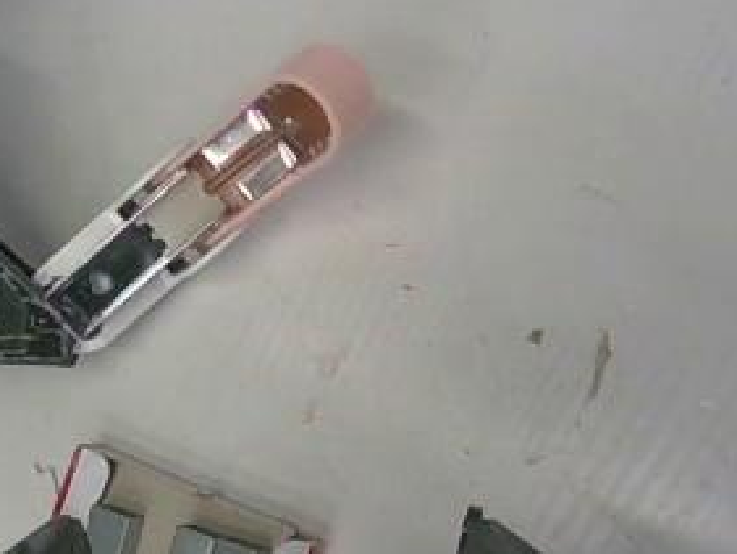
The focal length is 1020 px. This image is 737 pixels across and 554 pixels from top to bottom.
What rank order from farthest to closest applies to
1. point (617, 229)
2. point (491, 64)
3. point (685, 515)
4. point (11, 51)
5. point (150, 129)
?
point (11, 51) > point (150, 129) > point (491, 64) > point (617, 229) > point (685, 515)

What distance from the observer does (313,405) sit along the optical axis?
26.3 centimetres

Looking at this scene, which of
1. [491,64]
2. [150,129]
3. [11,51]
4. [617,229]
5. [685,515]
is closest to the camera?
[685,515]

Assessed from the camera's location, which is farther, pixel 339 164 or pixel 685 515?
pixel 339 164

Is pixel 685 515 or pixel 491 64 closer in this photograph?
pixel 685 515

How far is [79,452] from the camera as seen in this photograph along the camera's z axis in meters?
0.277

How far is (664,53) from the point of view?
0.253 metres

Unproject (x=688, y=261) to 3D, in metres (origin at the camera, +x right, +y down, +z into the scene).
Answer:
(0.072, -0.003, 0.239)

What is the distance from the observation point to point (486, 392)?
24.8 centimetres

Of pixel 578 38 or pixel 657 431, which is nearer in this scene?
pixel 657 431

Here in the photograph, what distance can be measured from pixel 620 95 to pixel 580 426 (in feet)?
0.259

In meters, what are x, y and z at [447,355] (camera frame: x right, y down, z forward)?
(0.019, 0.020, 0.254)

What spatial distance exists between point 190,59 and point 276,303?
0.080 metres

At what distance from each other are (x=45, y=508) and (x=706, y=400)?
0.182 meters

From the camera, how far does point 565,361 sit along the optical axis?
243 mm

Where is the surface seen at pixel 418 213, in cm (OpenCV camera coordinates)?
(1.2, -1.5, 26.5)

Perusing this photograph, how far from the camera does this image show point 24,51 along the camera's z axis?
326mm

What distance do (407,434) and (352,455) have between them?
0.61 inches

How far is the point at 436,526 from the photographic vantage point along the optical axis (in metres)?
0.245

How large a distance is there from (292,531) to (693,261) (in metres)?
0.115

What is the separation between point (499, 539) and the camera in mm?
131

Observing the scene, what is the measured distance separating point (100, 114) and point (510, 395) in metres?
0.152

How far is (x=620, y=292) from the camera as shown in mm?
243
